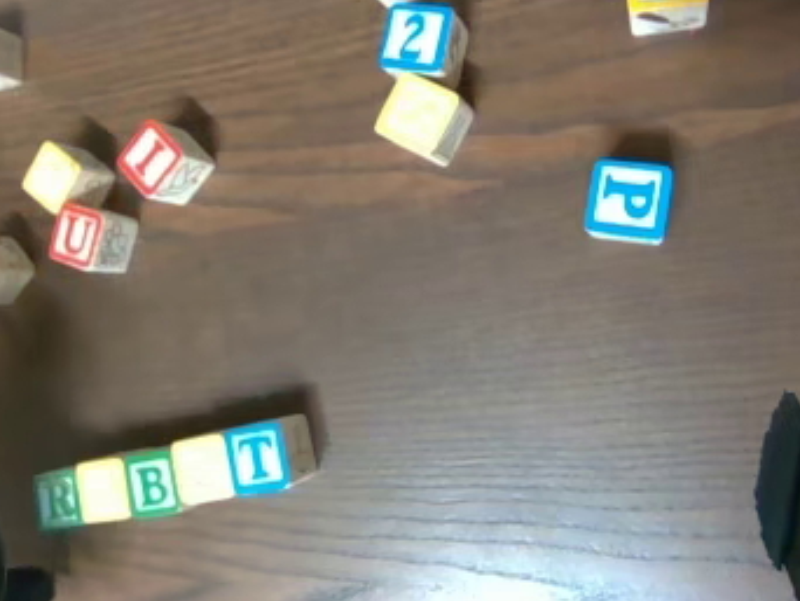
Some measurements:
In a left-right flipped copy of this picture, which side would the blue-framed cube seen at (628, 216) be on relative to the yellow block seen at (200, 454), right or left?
left
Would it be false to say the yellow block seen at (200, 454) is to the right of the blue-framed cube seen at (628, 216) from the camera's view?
yes
